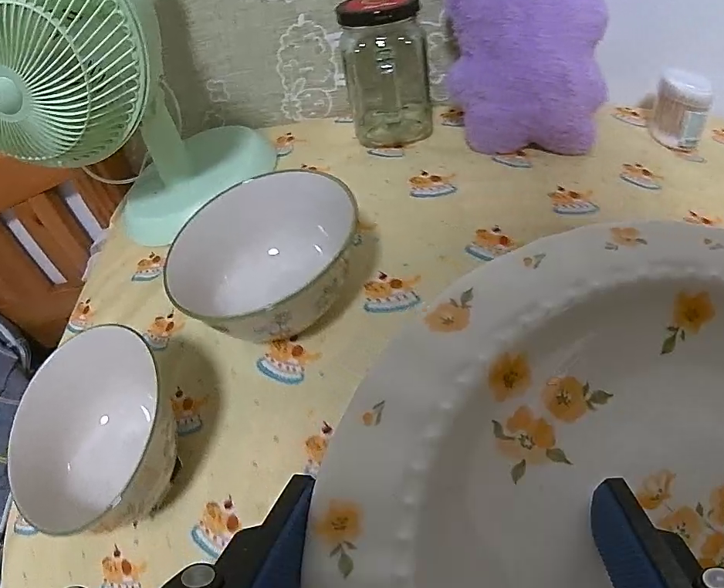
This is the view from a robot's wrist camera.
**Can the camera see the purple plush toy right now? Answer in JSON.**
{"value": true}

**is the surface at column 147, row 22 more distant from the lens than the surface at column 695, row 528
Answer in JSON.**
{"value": true}

